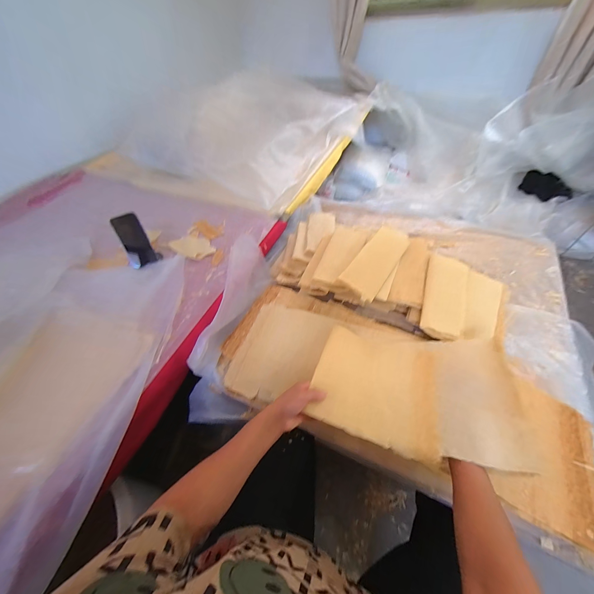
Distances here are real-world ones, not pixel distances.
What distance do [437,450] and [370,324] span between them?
1.072ft

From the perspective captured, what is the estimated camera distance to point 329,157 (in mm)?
1246

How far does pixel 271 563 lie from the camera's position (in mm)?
288

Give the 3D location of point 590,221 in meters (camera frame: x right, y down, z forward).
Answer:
(1.717, -0.444, 1.511)

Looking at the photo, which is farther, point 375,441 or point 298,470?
point 298,470

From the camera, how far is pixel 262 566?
0.266 m

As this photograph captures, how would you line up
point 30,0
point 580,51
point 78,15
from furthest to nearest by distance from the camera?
point 580,51, point 78,15, point 30,0

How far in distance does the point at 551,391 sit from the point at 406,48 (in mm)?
2189

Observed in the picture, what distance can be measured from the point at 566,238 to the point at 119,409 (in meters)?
2.212

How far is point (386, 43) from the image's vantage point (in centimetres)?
170.8

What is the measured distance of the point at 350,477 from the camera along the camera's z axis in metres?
0.933

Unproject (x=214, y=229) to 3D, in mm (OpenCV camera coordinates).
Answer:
(-297, -244, 933)

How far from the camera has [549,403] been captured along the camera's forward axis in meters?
0.584

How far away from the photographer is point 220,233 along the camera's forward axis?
0.915m

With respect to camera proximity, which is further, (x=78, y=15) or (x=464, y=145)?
(x=464, y=145)

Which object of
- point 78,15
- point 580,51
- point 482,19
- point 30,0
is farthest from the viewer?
point 482,19

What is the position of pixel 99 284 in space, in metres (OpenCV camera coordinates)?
(-0.579, -0.038, 0.757)

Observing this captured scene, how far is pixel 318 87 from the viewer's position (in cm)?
164.3

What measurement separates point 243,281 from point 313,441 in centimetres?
45.7

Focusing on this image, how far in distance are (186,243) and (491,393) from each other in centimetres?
92.9

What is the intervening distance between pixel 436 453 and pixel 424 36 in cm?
237.2

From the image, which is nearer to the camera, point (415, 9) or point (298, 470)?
point (298, 470)

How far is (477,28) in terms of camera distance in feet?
5.185
